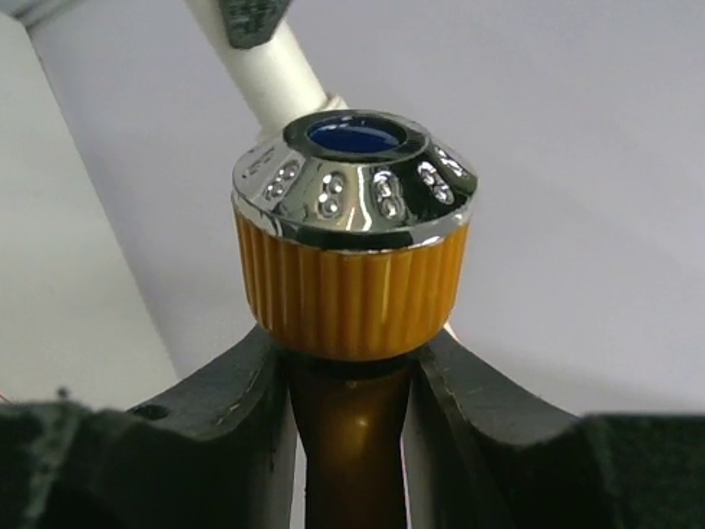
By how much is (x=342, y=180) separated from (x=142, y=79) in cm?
86.9

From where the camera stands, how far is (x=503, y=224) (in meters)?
0.706

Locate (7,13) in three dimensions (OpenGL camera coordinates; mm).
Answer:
(-544, 396, -863)

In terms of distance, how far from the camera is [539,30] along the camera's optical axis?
695 mm

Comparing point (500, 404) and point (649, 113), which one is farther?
point (649, 113)

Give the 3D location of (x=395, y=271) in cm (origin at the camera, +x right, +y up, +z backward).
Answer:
(0.6, -0.1, -8.5)

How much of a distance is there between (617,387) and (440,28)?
0.502m

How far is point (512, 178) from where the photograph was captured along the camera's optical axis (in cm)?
70.5

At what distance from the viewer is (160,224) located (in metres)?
0.831

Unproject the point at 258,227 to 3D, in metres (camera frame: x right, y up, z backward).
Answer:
(-0.014, 0.006, -0.086)

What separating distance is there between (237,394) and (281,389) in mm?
18

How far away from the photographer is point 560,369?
0.683m

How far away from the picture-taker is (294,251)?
0.084 metres

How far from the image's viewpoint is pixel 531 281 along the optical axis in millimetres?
695

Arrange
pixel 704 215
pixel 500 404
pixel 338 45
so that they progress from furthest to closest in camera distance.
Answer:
pixel 338 45 → pixel 704 215 → pixel 500 404

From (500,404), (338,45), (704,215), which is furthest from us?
(338,45)

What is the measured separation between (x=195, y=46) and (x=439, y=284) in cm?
84.4

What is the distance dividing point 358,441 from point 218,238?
0.734 metres

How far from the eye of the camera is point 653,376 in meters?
0.652

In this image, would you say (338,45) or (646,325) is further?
(338,45)

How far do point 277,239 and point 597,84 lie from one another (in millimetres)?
702

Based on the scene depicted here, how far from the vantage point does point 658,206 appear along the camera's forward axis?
2.143ft

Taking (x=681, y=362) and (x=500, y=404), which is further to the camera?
(x=681, y=362)
